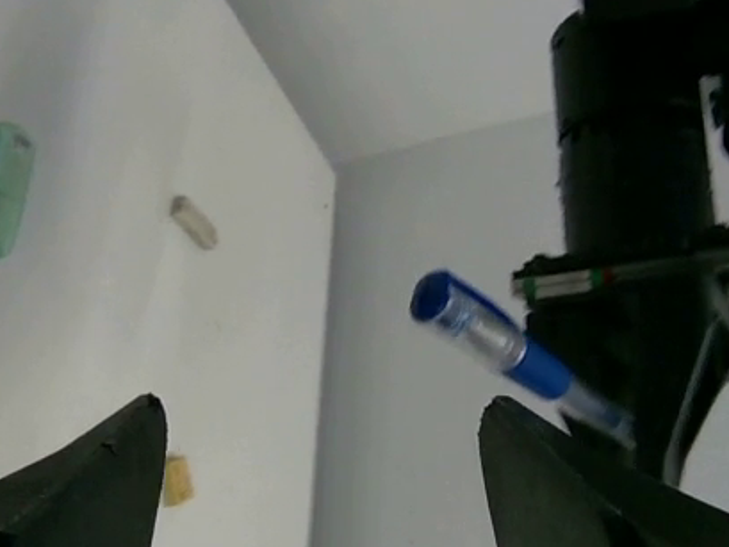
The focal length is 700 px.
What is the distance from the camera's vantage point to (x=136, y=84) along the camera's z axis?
0.564 m

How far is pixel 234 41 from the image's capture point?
74.8 cm

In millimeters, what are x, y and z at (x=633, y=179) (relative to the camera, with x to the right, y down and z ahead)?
(99, -34, 264)

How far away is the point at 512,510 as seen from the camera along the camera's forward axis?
0.125 meters

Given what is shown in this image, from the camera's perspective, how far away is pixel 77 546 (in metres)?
0.094

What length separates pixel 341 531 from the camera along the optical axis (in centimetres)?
77.7

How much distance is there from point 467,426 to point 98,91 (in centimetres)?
52.2

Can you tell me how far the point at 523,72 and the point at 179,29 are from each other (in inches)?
18.95

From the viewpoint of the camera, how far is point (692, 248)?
0.232 meters

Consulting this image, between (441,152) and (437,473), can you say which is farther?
(441,152)

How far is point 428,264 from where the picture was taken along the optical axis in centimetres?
93.9

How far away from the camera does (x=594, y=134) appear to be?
27.6 cm

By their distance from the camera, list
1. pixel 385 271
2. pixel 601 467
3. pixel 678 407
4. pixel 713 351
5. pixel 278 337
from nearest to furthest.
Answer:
1. pixel 601 467
2. pixel 678 407
3. pixel 713 351
4. pixel 278 337
5. pixel 385 271

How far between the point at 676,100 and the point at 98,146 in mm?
391

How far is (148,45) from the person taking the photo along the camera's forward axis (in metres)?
0.591

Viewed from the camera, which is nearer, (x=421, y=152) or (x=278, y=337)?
(x=278, y=337)

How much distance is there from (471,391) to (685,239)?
23.67 inches

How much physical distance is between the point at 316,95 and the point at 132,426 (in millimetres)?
899

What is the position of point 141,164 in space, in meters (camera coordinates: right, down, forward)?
(-0.176, -0.085, 0.552)

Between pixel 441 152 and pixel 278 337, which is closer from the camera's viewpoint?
pixel 278 337

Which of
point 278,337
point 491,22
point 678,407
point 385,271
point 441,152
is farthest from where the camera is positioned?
point 441,152

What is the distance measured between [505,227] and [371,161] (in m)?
0.252

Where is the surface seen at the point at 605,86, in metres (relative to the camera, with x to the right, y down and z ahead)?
(0.092, -0.071, 0.275)
